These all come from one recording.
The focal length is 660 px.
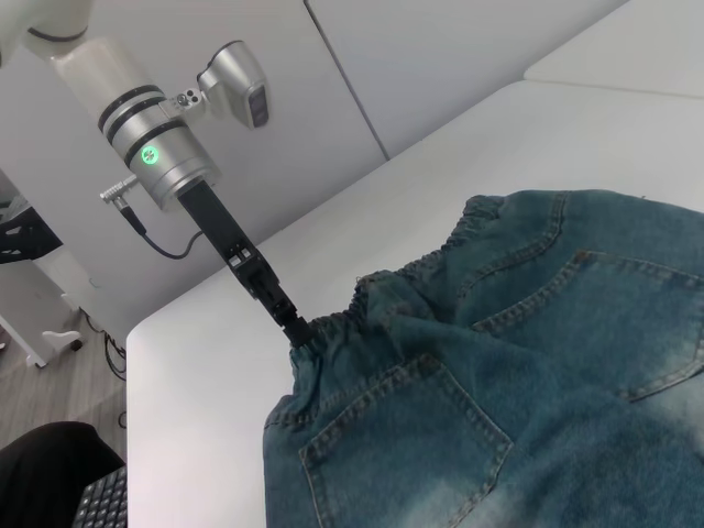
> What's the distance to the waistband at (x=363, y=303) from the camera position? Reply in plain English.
The waistband at (x=363, y=303) sits 0.51 m from the camera.
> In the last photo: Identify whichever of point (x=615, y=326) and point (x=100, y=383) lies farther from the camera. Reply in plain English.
Between point (x=615, y=326) and point (x=100, y=383), the one lying at greater depth is point (x=100, y=383).
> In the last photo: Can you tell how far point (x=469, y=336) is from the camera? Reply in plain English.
Relative to the camera, point (x=469, y=336) sits at a depth of 0.41 m.
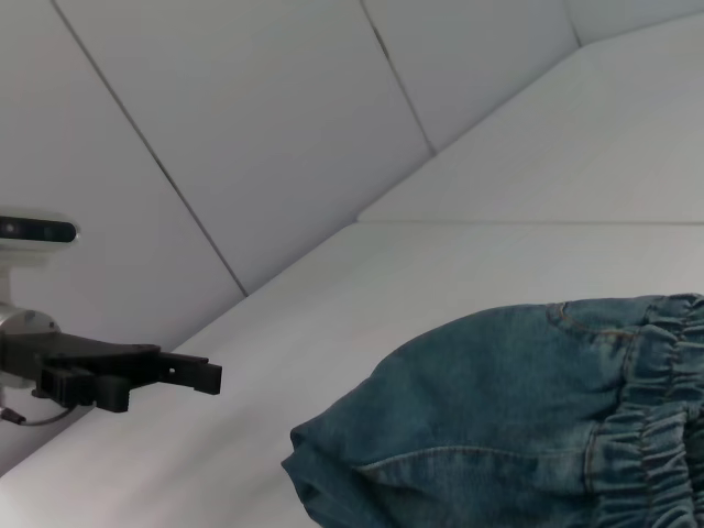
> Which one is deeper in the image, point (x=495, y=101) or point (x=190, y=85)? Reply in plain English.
Of point (x=190, y=85) and point (x=495, y=101), the one sitting further away is point (x=495, y=101).
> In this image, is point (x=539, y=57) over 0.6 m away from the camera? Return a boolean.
True
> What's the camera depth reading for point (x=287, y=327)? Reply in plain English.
Point (x=287, y=327) appears at a camera distance of 0.77 m.
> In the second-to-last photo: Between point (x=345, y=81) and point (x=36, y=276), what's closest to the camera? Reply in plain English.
Weighing point (x=345, y=81) against point (x=36, y=276) for camera distance, the nearer is point (x=345, y=81).
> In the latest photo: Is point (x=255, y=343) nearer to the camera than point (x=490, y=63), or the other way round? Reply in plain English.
Of point (x=490, y=63) and point (x=255, y=343), the camera is closer to point (x=255, y=343).
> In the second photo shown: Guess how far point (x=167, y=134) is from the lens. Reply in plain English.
The distance between the lens and point (x=167, y=134) is 0.86 m.
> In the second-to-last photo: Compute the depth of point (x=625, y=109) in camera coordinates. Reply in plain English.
Point (x=625, y=109) appears at a camera distance of 0.64 m.
